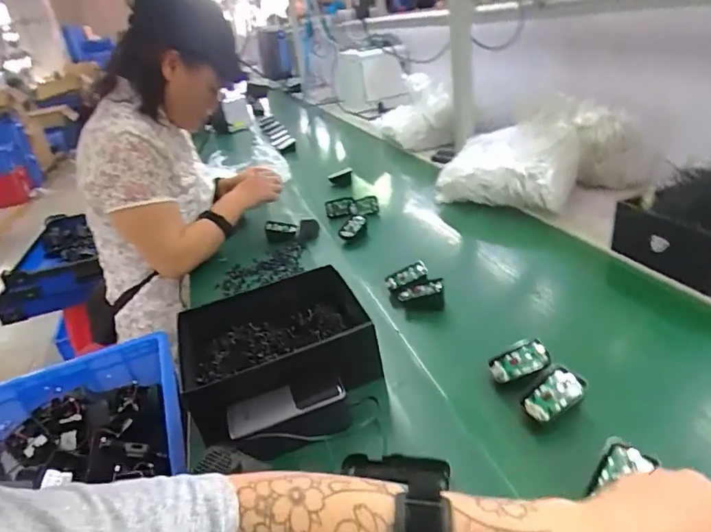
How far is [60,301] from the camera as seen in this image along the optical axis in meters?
1.39

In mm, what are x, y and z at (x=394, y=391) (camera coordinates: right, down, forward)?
(50, 160, 614)

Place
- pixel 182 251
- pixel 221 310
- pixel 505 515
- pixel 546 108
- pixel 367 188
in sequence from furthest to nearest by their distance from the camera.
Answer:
pixel 367 188 → pixel 546 108 → pixel 182 251 → pixel 221 310 → pixel 505 515

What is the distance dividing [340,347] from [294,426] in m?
0.10

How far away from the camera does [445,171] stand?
1.13 m

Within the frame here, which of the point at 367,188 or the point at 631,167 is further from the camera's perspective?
the point at 367,188

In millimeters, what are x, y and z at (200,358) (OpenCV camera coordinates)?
(-210, 126, 655)

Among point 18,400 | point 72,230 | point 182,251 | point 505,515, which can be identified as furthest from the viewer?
point 72,230

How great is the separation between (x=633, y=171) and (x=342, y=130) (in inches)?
71.48

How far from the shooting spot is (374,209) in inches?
44.59

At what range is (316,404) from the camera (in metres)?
0.53

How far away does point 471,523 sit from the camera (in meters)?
0.29

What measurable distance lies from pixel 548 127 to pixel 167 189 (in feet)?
2.66

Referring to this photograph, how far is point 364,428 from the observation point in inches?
20.34

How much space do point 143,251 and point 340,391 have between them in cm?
60.4

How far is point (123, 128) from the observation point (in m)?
0.95

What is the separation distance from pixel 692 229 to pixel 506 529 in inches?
22.35

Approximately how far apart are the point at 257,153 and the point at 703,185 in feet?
4.25

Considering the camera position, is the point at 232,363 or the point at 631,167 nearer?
the point at 232,363

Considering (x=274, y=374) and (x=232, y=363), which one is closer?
(x=274, y=374)

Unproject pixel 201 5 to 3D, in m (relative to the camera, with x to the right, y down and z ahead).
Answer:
(-0.325, -0.549, 1.016)

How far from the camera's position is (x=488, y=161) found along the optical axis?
1.07 m

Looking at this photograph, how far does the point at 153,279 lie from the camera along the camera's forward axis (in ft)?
3.24
